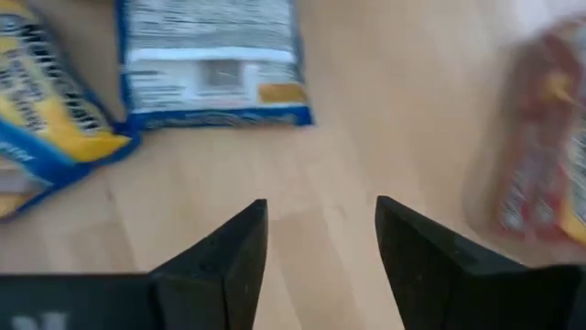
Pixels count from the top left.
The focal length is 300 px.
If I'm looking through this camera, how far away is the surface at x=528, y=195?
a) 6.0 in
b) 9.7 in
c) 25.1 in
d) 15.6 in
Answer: b)
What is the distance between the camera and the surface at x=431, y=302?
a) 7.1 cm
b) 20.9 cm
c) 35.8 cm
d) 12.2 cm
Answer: a)
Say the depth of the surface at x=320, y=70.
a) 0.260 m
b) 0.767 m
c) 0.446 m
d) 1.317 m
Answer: a)
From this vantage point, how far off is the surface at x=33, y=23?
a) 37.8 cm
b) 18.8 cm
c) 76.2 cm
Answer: b)
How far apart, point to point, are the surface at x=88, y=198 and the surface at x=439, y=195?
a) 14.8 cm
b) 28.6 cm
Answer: b)
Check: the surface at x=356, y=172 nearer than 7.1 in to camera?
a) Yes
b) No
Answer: b)
